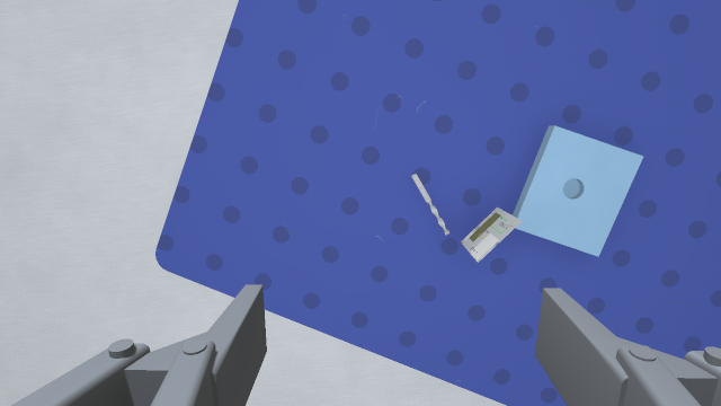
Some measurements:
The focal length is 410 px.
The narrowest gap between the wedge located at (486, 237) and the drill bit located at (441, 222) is 1.2 centimetres.
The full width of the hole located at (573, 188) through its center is 1.6 centimetres.
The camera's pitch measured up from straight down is 9°.
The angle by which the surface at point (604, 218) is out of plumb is 90°.
